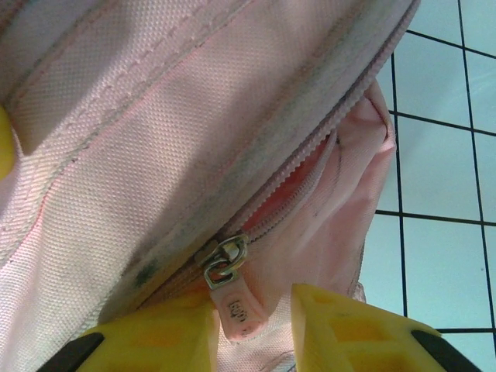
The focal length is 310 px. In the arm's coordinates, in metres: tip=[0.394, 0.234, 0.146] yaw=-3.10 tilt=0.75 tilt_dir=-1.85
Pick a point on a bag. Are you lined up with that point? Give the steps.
Bag: pixel (202, 137)
Spot straight below the gripper: (254, 302)
Offset right in the picture ≈ -0.020 m
Offset up in the picture ≈ 0.040 m
Picture right, in the arm's axes = (cos(yaw), sin(yaw)) = (cos(-3.10), sin(-3.10)) = (-0.999, -0.042)
Picture up, in the arm's axes = (-sin(yaw), cos(yaw)) = (0.042, -0.999)
Move = offset right × picture right + offset up × picture up = -0.020 × (-0.999, -0.042) + 0.040 × (0.042, -0.999) = (0.022, -0.039) m
Target = tip + move = (0.394, 0.234) + (0.022, -0.039) = (0.416, 0.195) m
Distance to move = √(0.022² + (-0.039)²) = 0.045 m
Lined up (within 0.02 m)? 0.045 ≥ 0.02, so no
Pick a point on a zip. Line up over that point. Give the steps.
Zip: pixel (218, 263)
Spot straight below the gripper: (254, 302)
Offset right in the picture ≈ -0.015 m
Offset up in the picture ≈ 0.012 m
Picture right, in the arm's axes = (cos(yaw), sin(yaw)) = (cos(-3.10), sin(-3.10)) = (-0.999, -0.042)
Picture up, in the arm's axes = (-sin(yaw), cos(yaw)) = (0.042, -0.999)
Move = offset right × picture right + offset up × picture up = -0.015 × (-0.999, -0.042) + 0.012 × (0.042, -0.999) = (0.015, -0.011) m
Target = tip + move = (0.394, 0.234) + (0.015, -0.011) = (0.409, 0.223) m
Distance to move = √(0.015² + (-0.011)²) = 0.019 m
Lined up before moving (within 0.02 m)? 0.019 < 0.02, so yes
